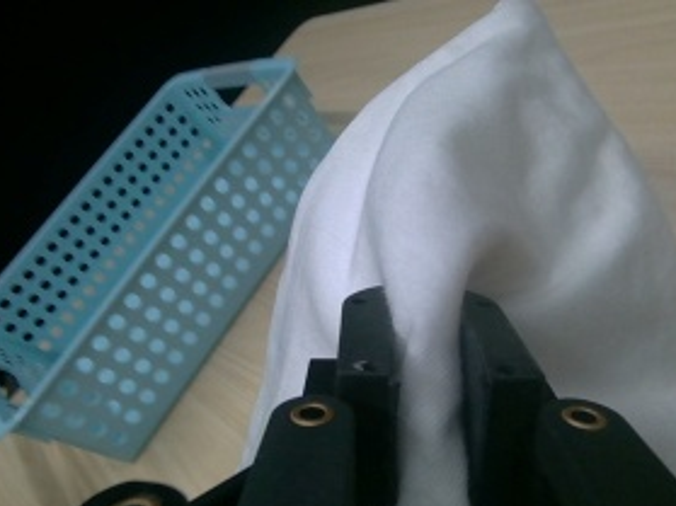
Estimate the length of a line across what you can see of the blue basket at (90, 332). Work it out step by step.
Physical span ≈ 28.5 cm
Opposite edges: (18, 432), (284, 60)
Span in the image = √((284 - 18)² + (432 - 60)²) = 457 px
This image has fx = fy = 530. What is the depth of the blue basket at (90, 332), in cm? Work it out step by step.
Distance from the camera = focal length · physical span / span in the image = 530 · 28.5 / 457 = 33.1 cm
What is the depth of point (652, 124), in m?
0.271
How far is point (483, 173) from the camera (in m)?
0.104
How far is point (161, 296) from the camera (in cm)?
32.8
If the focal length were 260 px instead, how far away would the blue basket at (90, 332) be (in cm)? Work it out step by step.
Distance from the camera = focal length · physical span / span in the image = 260 · 28.5 / 457 = 16.2 cm
